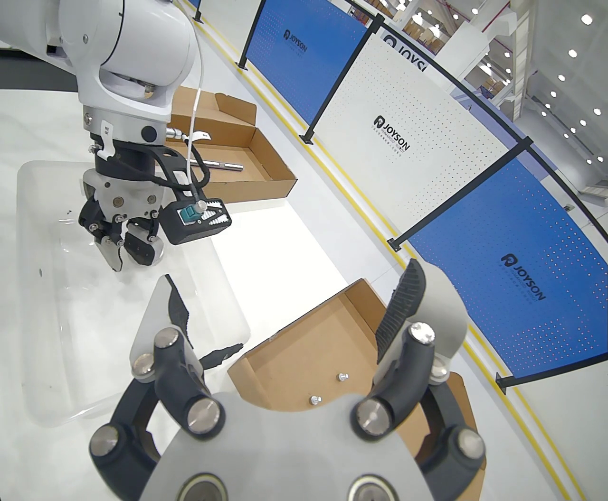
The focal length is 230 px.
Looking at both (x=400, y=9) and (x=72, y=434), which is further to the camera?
(x=400, y=9)

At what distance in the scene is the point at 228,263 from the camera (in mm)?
415

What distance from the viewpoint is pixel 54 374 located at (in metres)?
0.225

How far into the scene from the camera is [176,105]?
0.511 metres

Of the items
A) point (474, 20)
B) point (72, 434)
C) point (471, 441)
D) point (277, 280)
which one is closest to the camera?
point (471, 441)

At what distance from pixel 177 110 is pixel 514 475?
2.511 metres

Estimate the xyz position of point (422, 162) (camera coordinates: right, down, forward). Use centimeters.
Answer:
(90.8, -61.4, 163.2)

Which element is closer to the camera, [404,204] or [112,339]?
[112,339]

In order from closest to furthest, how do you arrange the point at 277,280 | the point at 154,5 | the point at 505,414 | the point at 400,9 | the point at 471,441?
the point at 471,441 → the point at 154,5 → the point at 277,280 → the point at 505,414 → the point at 400,9

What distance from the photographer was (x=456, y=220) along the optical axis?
158.9 centimetres

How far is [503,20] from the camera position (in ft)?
10.563

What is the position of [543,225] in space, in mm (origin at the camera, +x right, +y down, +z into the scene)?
(1475, -135, 1279)

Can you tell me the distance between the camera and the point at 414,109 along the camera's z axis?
5.119ft

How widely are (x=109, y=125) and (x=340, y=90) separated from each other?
6.897 feet

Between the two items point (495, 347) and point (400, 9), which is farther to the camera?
point (400, 9)

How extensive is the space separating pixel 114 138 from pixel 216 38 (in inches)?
129.31

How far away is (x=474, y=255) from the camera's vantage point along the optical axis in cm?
155.2

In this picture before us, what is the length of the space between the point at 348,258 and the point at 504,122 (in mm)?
1281

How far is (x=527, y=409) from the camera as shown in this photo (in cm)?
159.1

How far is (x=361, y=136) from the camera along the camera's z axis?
185.8cm

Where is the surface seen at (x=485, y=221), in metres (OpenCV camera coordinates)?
(1.249, -0.172, 1.477)

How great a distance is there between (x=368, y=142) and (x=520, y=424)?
240.2cm

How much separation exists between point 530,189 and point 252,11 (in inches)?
114.39
